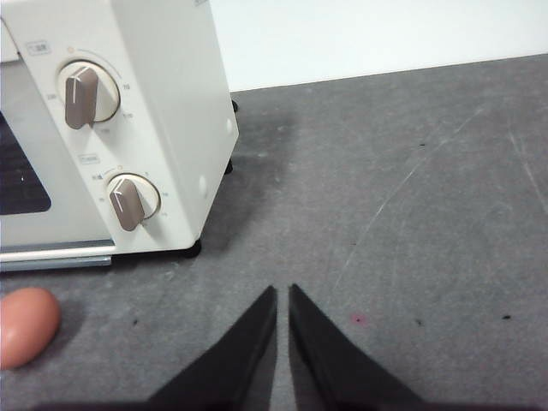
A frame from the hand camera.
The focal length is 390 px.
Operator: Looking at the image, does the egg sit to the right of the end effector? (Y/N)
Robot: N
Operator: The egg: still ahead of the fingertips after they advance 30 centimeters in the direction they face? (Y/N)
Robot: N
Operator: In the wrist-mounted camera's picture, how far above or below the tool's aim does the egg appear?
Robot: In the eye-in-hand camera, the up/down gap between the gripper's aim and the egg is 8.6 centimeters down.
